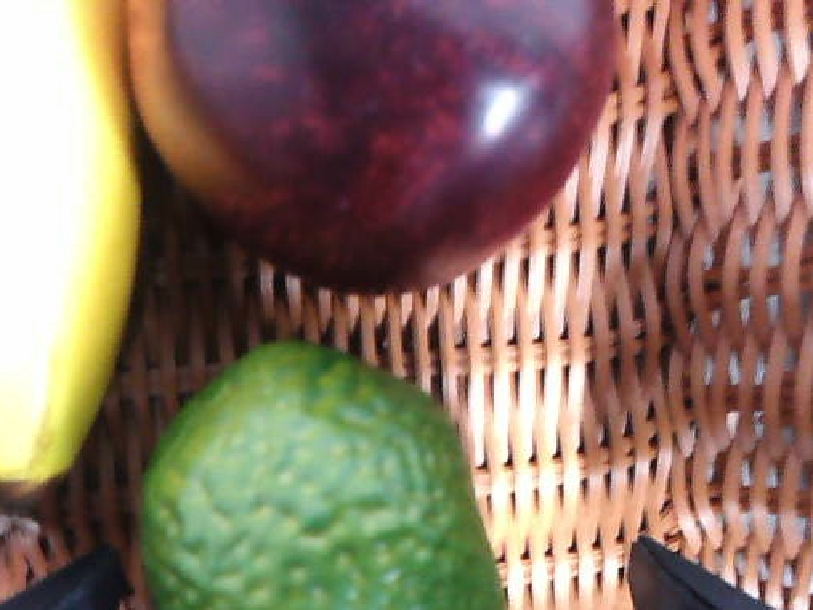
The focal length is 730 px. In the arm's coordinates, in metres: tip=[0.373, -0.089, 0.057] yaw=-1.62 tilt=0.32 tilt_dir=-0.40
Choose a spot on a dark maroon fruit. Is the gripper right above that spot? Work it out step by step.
Dark maroon fruit: at (371, 143)
Spot straight below the gripper: (383, 561)
Gap right in the image ≈ -0.005 m
Gap up in the image ≈ 0.060 m
Image right, in the arm's axes = (cos(yaw), sin(yaw)) = (cos(-1.62), sin(-1.62)) = (-0.049, -0.999)
Image up, in the arm's axes = (-sin(yaw), cos(yaw)) = (0.999, -0.049)
Move = gap right × image right + gap up × image up = -0.005 × (-0.049, -0.999) + 0.060 × (0.999, -0.049) = (0.060, 0.002) m
Goal = tip + move = (0.373, -0.089) + (0.060, 0.002) = (0.433, -0.087) m
Distance to move = √(0.060² + 0.002²) = 0.060 m
Lined up (within 0.02 m)? 0.060 ≥ 0.02, so no
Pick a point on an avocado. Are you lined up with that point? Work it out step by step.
Avocado: at (321, 570)
Spot straight below the gripper: (383, 561)
Gap right in the image ≈ -0.011 m
Gap up in the image ≈ 0.008 m
Image right, in the arm's axes = (cos(yaw), sin(yaw)) = (cos(-1.62), sin(-1.62)) = (-0.049, -0.999)
Image up, in the arm's axes = (-sin(yaw), cos(yaw)) = (0.999, -0.049)
Move = gap right × image right + gap up × image up = -0.011 × (-0.049, -0.999) + 0.008 × (0.999, -0.049) = (0.009, 0.011) m
Goal = tip + move = (0.373, -0.089) + (0.009, 0.011) = (0.382, -0.078) m
Distance to move = √(0.009² + 0.011²) = 0.014 m
Lined up (within 0.02 m)? 0.014 < 0.02, so yes
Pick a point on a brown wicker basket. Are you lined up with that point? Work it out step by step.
Brown wicker basket: at (659, 365)
Spot straight below the gripper: (383, 561)
Gap right in the image ≈ 0.062 m
Gap up in the image ≈ 0.031 m
Image right, in the arm's axes = (cos(yaw), sin(yaw)) = (cos(-1.62), sin(-1.62)) = (-0.049, -0.999)
Image up, in the arm's axes = (-sin(yaw), cos(yaw)) = (0.999, -0.049)
Move = gap right × image right + gap up × image up = 0.062 × (-0.049, -0.999) + 0.031 × (0.999, -0.049) = (0.028, -0.063) m
Goal = tip + move = (0.373, -0.089) + (0.028, -0.063) = (0.401, -0.152) m
Distance to move = √(0.028² + (-0.063)²) = 0.069 m
Lined up (within 0.02 m)? 0.069 ≥ 0.02, so no
